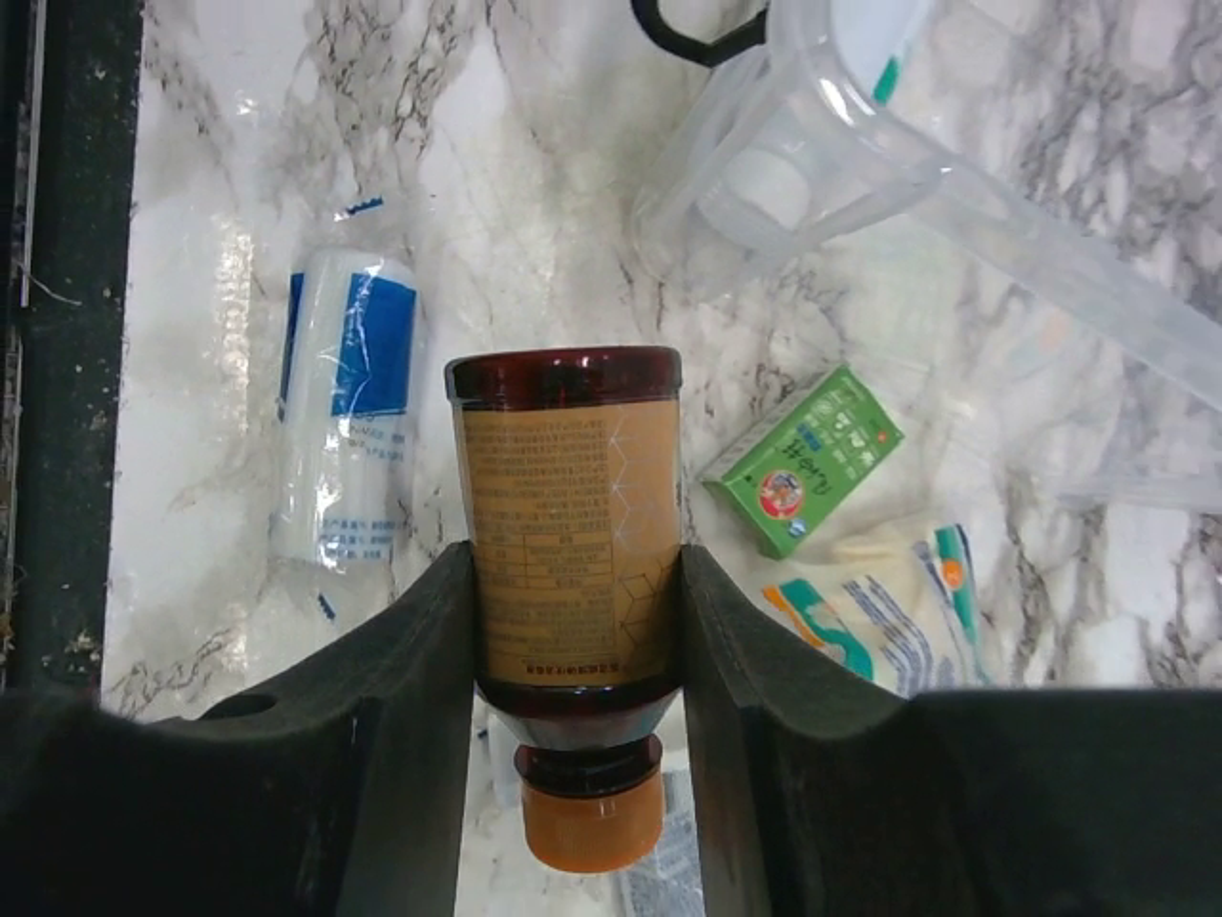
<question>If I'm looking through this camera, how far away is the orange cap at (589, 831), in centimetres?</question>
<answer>14 centimetres</answer>
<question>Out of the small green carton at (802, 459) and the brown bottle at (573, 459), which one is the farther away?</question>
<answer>the small green carton</answer>
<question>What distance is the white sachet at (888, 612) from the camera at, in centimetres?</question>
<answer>22 centimetres</answer>
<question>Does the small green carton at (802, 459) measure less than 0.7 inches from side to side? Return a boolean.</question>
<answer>false</answer>
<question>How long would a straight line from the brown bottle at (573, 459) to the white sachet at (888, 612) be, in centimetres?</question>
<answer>14 centimetres</answer>
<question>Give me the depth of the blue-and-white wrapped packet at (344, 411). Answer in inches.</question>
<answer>8 inches</answer>
